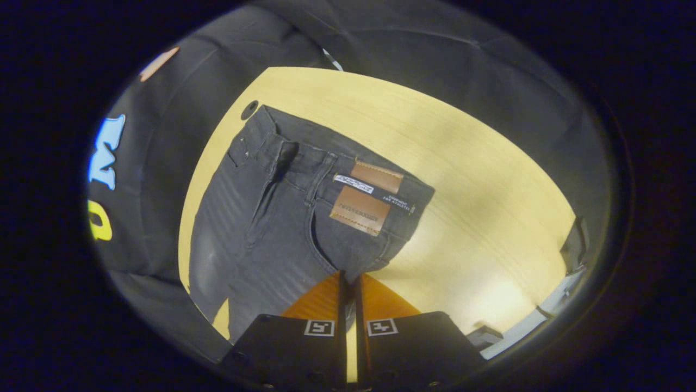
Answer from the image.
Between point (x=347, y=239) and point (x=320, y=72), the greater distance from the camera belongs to point (x=320, y=72).
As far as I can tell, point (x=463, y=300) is 11.5 centimeters from the camera.
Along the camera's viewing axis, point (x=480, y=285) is 11.2 centimeters out.
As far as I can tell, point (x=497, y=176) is 11.9 centimeters from the camera.
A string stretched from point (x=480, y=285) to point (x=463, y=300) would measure 2.4 centimeters.
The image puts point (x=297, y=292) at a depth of 15.3 centimeters.
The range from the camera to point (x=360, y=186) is 14.9 centimeters.
